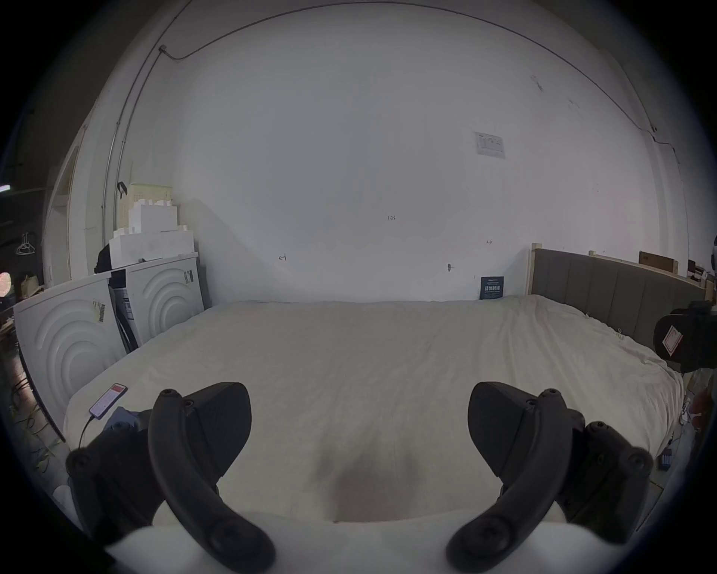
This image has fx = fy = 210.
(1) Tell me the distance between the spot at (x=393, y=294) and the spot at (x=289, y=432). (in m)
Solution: 0.978 m
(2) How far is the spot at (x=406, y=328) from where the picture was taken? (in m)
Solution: 0.782 m
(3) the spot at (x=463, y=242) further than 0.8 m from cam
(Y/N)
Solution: Y
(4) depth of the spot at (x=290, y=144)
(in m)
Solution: 1.050 m
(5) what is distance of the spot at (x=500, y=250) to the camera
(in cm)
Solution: 112.5 cm
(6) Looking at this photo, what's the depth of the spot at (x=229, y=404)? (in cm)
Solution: 7.2 cm
